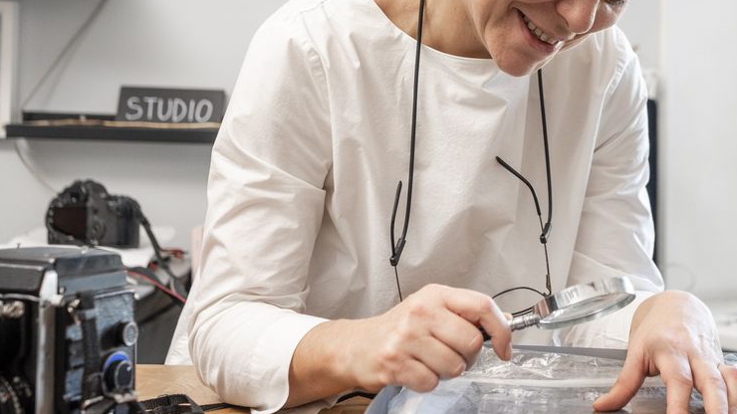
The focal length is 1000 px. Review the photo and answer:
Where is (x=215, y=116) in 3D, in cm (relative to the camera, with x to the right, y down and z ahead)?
(-37, -22, 245)

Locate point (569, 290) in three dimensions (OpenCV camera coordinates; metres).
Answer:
(0.16, 0.07, 0.79)

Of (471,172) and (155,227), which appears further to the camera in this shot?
(155,227)

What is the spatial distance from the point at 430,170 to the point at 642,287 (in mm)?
289

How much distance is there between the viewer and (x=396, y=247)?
1.12 meters

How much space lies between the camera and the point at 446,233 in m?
1.15

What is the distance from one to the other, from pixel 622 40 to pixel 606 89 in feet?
0.27

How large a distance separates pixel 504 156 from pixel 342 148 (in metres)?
0.21

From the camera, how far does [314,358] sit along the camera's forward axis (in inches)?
34.7

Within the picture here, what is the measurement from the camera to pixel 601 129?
125cm

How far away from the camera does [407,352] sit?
0.77 metres

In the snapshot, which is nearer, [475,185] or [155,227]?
[475,185]

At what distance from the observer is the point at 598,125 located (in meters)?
1.22

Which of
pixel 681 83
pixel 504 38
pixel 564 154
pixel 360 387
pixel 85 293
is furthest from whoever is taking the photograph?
pixel 681 83

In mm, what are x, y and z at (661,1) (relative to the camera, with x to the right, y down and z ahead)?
(665, -466, 2216)

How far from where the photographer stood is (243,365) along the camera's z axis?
0.92 m

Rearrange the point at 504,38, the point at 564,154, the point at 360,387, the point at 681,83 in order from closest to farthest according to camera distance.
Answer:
the point at 360,387
the point at 504,38
the point at 564,154
the point at 681,83

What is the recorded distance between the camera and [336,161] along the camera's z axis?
1.10 meters

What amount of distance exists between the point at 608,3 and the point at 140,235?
1.56 m

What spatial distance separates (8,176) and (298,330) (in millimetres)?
1821

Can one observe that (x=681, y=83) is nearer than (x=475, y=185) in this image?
No

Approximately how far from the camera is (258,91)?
105 centimetres

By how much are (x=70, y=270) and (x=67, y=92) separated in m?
1.93
